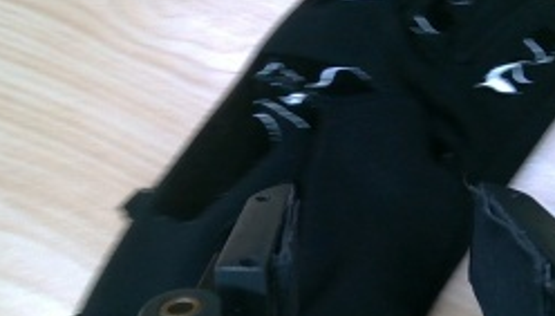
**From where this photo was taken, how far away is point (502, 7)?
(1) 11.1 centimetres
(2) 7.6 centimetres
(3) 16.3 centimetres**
3

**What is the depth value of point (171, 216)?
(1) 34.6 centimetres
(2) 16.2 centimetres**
2

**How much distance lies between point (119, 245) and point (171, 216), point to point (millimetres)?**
20 millimetres

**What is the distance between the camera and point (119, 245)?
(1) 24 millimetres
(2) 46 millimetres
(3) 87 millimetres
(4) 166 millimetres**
4

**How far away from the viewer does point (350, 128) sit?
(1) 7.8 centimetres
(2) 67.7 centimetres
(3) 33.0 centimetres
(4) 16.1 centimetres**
4

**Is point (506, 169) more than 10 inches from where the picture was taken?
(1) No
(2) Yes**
1

